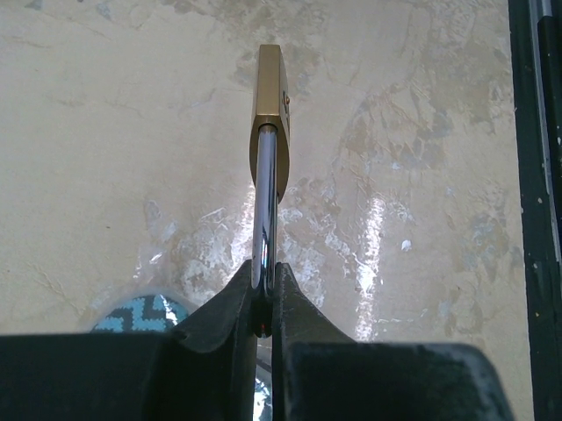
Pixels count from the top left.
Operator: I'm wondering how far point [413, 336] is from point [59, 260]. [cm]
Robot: 29.0 centimeters
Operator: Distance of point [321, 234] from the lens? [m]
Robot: 0.295 meters
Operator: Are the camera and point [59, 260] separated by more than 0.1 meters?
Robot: Yes
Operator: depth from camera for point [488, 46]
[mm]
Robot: 385 millimeters
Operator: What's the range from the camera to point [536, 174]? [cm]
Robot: 33.4 centimeters
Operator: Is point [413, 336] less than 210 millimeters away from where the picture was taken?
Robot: No
